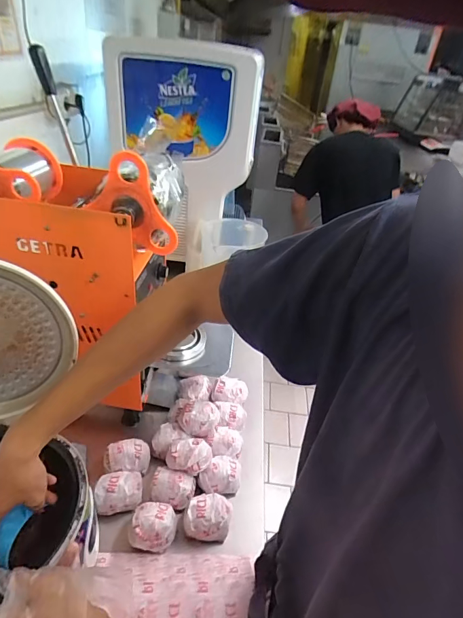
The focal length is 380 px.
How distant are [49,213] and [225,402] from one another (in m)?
0.521

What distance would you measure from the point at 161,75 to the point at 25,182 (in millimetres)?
1003

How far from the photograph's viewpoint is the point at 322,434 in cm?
36.6

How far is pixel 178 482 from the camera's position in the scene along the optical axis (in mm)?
687

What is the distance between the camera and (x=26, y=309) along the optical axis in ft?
1.726

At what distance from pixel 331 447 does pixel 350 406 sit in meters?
0.056

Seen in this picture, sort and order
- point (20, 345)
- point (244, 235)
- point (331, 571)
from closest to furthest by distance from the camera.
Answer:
point (331, 571) < point (20, 345) < point (244, 235)

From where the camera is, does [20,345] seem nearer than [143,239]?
Yes

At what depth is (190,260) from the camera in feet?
4.435

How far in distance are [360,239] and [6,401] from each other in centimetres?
55.9

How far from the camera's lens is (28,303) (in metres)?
0.523

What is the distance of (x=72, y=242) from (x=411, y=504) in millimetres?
559

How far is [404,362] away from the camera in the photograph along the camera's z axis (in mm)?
262

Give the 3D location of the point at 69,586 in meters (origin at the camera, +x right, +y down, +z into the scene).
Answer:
(-0.164, 0.281, 0.385)

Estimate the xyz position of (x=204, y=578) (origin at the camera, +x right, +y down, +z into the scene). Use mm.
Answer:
(-43, 430, 607)

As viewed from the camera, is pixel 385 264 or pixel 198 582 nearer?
pixel 385 264

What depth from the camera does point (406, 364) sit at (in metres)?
0.261

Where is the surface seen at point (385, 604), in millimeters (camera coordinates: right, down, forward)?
(109, 209, 269)

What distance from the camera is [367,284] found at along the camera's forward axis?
29.1 cm

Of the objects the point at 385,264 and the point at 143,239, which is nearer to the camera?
the point at 385,264

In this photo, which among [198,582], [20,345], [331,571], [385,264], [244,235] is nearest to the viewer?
[385,264]

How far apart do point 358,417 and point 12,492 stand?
1.302 ft

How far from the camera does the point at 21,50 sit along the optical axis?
98.7cm
